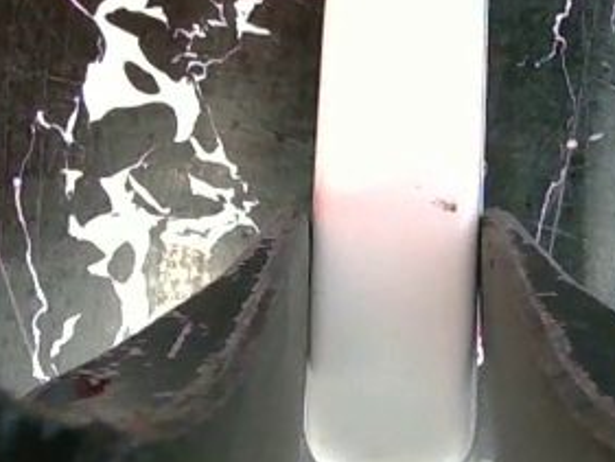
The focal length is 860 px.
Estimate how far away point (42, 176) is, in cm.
19.7
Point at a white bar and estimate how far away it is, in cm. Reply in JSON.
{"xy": [397, 169], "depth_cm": 14.5}
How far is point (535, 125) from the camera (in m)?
0.188
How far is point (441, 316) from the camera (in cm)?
14.3
